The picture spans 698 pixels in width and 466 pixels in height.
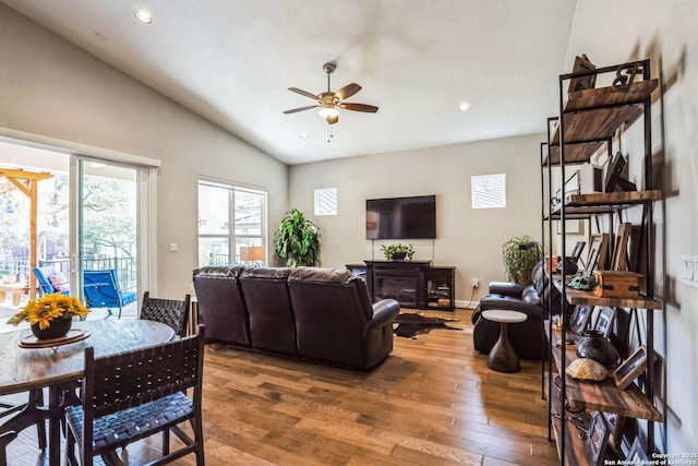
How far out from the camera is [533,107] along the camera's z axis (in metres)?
4.65

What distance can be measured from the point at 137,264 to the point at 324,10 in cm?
394

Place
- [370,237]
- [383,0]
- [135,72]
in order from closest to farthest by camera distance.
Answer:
[383,0]
[135,72]
[370,237]

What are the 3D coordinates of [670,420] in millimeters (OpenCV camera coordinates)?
(1270, 742, 1354)

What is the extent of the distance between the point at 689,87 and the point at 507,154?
4.80 m

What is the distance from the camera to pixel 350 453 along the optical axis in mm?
2008

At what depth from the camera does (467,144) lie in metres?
5.98

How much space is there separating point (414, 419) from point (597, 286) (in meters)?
1.49

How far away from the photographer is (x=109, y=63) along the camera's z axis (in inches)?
167

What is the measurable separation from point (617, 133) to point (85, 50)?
17.4 ft

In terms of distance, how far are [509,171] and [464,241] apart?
1374 millimetres

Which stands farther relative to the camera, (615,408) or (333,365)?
(333,365)

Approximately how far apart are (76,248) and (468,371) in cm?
454

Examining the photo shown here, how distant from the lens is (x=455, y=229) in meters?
6.06

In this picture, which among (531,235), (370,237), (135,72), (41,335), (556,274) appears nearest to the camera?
(41,335)

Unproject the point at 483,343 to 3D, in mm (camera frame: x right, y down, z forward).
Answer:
(1437, 1176, 3652)

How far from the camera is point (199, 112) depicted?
538 centimetres

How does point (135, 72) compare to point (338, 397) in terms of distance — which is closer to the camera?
point (338, 397)

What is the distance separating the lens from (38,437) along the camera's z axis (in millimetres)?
2119

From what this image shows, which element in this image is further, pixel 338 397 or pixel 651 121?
pixel 338 397

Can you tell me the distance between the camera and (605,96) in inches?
58.4

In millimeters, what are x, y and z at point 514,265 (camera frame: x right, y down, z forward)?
(2565, 508, 5312)

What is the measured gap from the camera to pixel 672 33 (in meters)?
1.30
